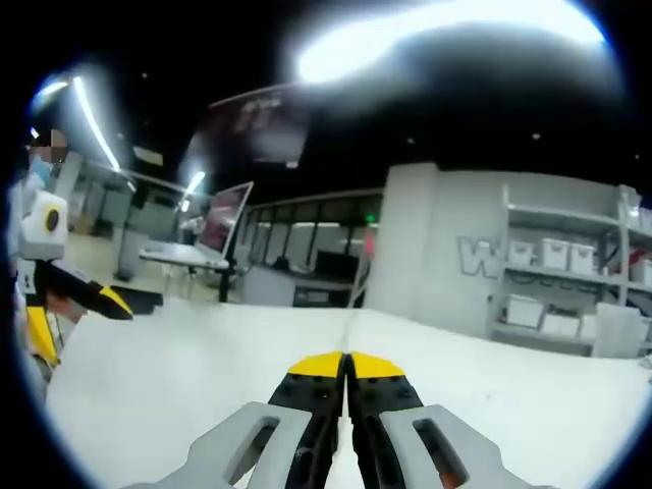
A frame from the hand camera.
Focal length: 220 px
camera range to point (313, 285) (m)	2.41
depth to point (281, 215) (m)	4.77
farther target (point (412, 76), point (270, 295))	point (270, 295)
